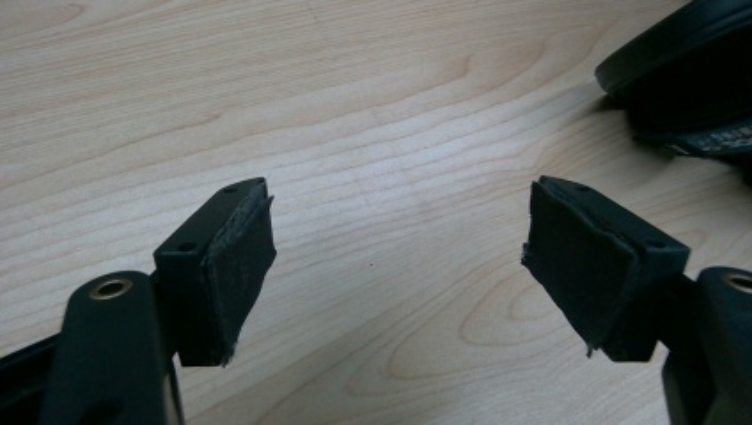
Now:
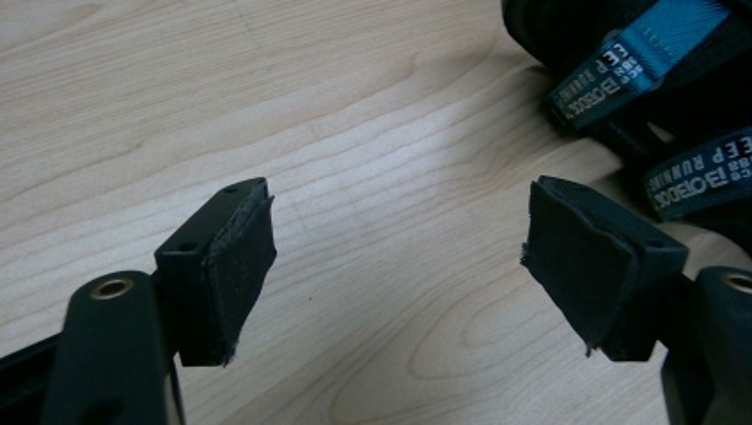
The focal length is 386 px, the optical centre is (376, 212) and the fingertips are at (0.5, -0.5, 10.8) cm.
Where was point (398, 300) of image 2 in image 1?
[451, 272]
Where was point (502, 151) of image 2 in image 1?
[550, 148]
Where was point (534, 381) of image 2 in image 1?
[575, 356]
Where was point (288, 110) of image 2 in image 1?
[353, 96]
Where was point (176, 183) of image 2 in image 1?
[250, 152]
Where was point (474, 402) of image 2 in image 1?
[517, 369]
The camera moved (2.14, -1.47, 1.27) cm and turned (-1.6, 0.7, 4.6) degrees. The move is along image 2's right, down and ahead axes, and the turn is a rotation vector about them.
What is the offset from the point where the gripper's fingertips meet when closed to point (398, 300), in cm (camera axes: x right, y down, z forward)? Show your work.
Match in image 1: (451, 272)
Lens distortion: small
Corrected for the turn = (451, 272) rotated by (1.6, -0.7, -4.6) degrees = (450, 255)
Shift in x = 450 - 398 = 52 px
Pixels from centre = 450 - 376 = 74 px
Depth = (focal length · move right - pixels from centre · move ahead) / shift = (386 · 2.14 - 74 · 1.27) / 52 = (826.04 - 93.98) / 52 = 732.06 / 52 = 14.1 cm
Right of the camera = (x - centre x) · depth / focal length = (398 - 376) · 14.1 / 386 = 0.8 cm
Down from the camera = (y - centre y) · depth / focal length = (300 - 212) · 14.1 / 386 = 3.2 cm
Offset = (right, down, depth) - fingertips = (0.8, 3.2, 14.1) - (0.5, -0.5, 10.8) = (0.3, 3.7, 3.3) cm
If I closed now, would that point be between the fingertips? no
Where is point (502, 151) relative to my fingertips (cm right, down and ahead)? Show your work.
Match in image 1: (550, 148)
Lens distortion: small
Corrected for the turn = (550, 148) rotated by (1.6, -0.7, -4.6) degrees = (539, 124)
Shift in x = 539 - 502 = 37 px
Pixels from centre = 539 - 376 = 163 px
Depth = (focal length · move right - pixels from centre · move ahead) / shift = (386 · 2.14 - 163 · 1.27) / 37 = (826.04 - 207.01) / 37 = 619.03 / 37 = 16.7 cm
Right of the camera = (x - centre x) · depth / focal length = (502 - 376) · 16.7 / 386 = 5.5 cm
Down from the camera = (y - centre y) · depth / focal length = (151 - 212) · 16.7 / 386 = -2.6 cm
Offset = (right, down, depth) - fingertips = (5.5, -2.6, 16.7) - (0.5, -0.5, 10.8) = (5.0, -2.1, 5.9) cm
If I closed now, would that point be between the fingertips? no
